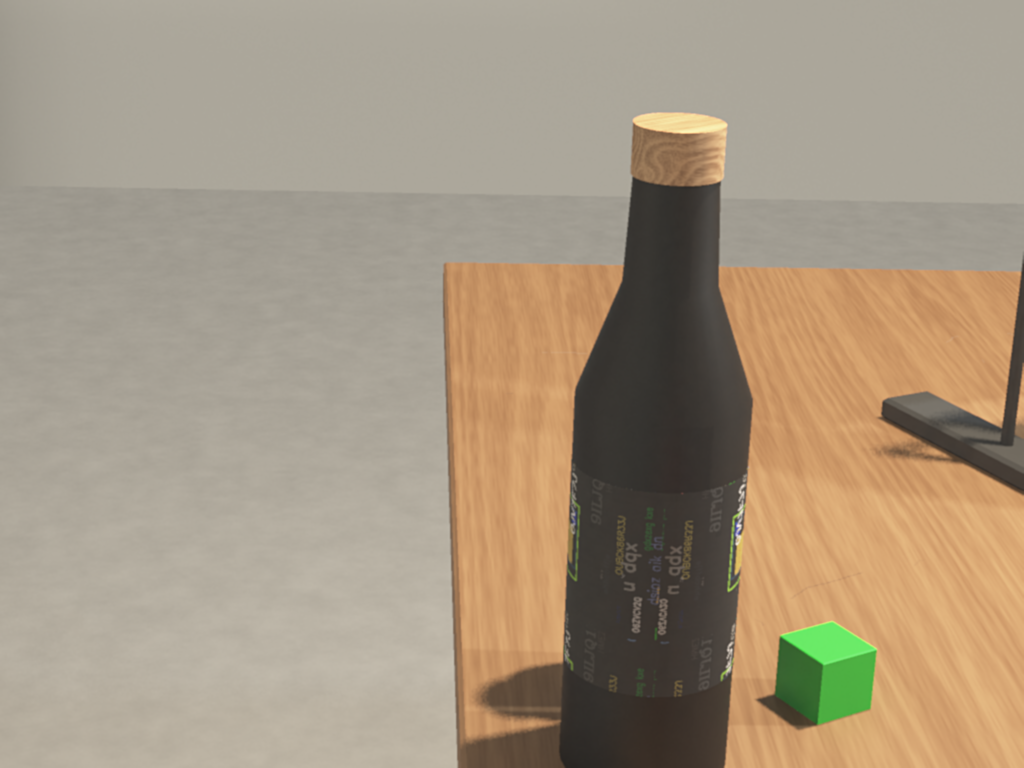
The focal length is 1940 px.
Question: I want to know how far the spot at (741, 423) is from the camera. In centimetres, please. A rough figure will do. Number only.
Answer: 64

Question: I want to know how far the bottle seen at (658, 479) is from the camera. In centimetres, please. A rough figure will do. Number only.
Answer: 63

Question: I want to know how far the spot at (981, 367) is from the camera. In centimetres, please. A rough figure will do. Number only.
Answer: 111

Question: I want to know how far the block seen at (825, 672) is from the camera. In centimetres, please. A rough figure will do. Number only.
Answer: 71

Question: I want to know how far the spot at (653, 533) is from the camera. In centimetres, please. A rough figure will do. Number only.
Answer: 64

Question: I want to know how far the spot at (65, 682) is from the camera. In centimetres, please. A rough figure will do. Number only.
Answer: 261

